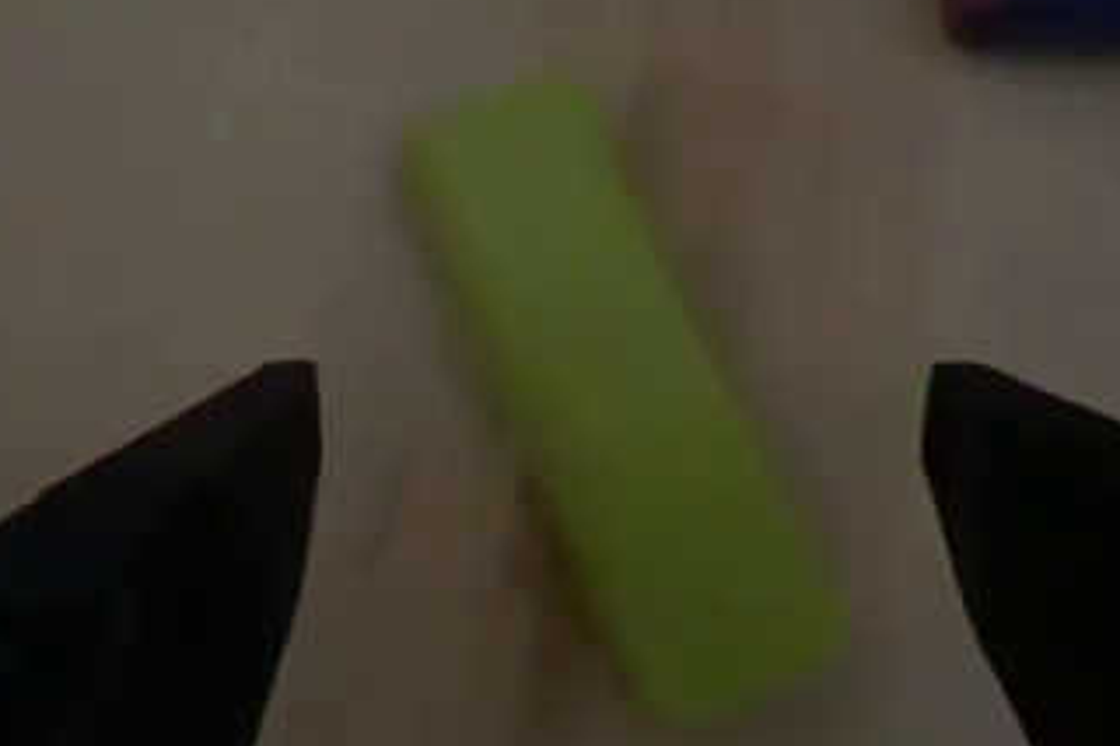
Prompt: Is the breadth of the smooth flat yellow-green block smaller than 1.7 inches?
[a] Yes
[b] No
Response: a

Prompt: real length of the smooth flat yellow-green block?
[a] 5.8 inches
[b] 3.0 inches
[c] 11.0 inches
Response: b

